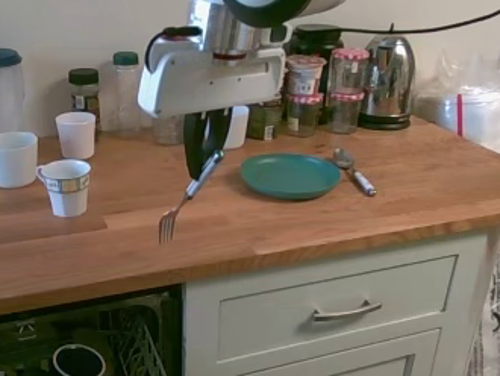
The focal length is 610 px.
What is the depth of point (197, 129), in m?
0.738
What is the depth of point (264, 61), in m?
0.742
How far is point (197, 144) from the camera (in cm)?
75.0
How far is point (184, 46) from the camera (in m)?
0.667
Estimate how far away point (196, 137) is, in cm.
74.5
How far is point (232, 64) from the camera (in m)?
0.715
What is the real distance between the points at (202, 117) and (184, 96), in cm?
5.1
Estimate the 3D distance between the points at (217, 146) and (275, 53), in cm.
13.3
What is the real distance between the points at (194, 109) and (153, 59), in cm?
9.0
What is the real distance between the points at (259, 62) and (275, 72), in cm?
2.9
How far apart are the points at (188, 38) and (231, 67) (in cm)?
6.9
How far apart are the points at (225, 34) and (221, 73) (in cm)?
6.0
